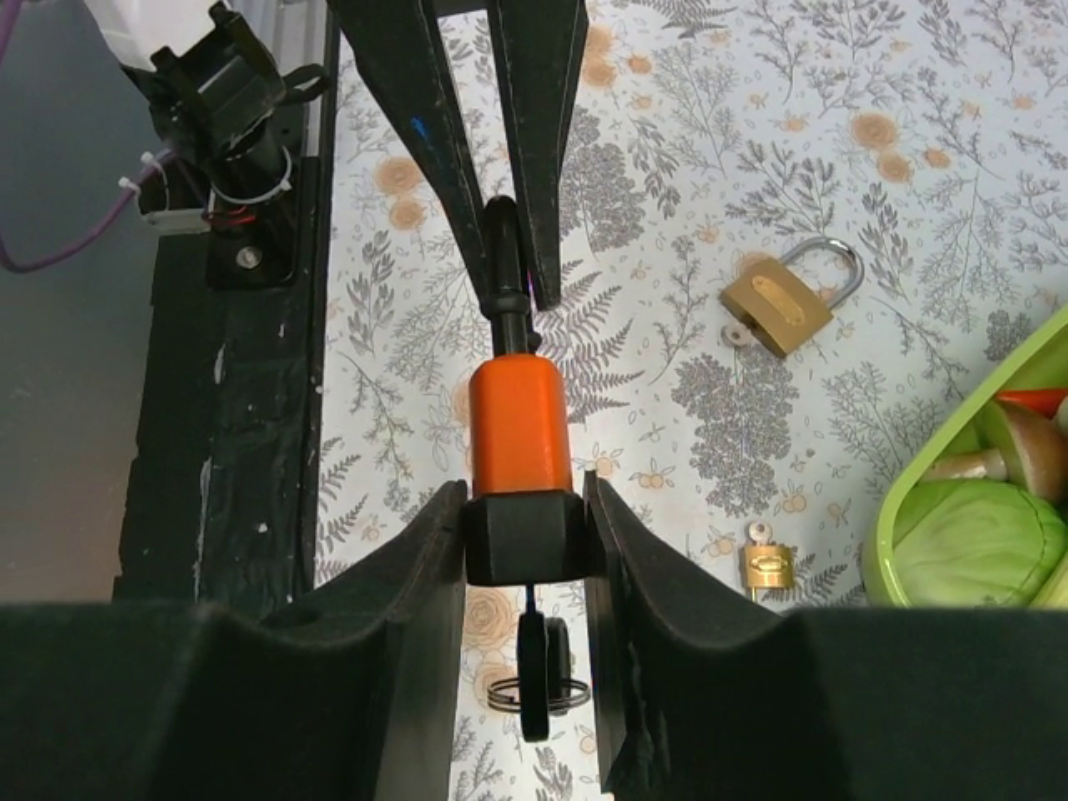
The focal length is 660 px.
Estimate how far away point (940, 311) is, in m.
0.49
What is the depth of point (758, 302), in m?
0.47
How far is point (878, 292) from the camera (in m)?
0.50
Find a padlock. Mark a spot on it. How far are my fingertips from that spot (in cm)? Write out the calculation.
Where the fingertips would meet: at (528, 492), depth ~ 14.9 cm
Padlock: at (770, 299), depth ~ 47.5 cm
Forward = object depth - fingertip depth = 47.5 - 14.9 = 32.6 cm
Right of the fingertips ~ 17.3 cm
Down from the fingertips ~ -9.8 cm
Total distance = sqrt(forward**2 + right**2 + down**2) = sqrt(32.6**2 + 17.3**2 + (-9.8)**2) = 38.2 cm
